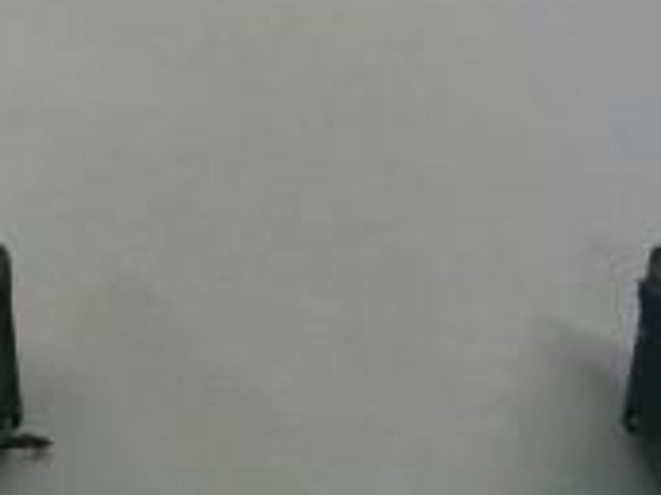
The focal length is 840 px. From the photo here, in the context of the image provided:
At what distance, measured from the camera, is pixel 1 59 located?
132 mm

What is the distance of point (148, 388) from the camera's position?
0.363ft

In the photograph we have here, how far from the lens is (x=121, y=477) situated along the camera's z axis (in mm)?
105

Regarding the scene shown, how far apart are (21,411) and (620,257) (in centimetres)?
8.8

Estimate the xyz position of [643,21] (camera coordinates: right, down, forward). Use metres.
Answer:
(0.053, -0.038, 0.148)

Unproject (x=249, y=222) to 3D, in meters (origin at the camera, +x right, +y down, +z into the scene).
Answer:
(-0.012, -0.004, 0.123)

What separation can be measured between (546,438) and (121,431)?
0.184ft

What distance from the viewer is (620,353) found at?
0.400 ft

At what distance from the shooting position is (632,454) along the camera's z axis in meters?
0.116

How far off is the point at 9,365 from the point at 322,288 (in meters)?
0.045

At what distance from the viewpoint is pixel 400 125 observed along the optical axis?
13.4 cm

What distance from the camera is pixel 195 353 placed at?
113mm

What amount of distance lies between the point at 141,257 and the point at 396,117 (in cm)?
4.6

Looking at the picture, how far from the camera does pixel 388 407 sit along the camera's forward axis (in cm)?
11.3

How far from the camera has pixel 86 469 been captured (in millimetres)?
105

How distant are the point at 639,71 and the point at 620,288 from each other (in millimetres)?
40

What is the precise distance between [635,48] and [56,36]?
96mm

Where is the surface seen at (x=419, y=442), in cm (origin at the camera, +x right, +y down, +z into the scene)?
(1.1, 2.6, 11.2)
